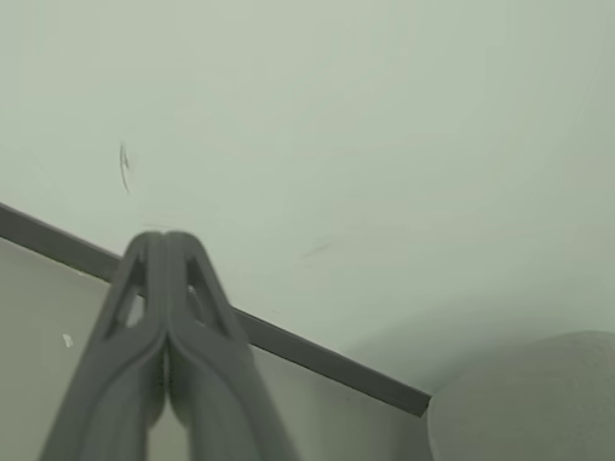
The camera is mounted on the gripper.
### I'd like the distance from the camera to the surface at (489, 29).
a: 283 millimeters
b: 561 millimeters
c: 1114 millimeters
b

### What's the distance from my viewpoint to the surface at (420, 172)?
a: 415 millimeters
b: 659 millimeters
b

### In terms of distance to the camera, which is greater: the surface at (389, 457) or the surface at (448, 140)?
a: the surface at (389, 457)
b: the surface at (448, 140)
a

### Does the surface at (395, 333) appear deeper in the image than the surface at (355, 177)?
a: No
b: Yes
b

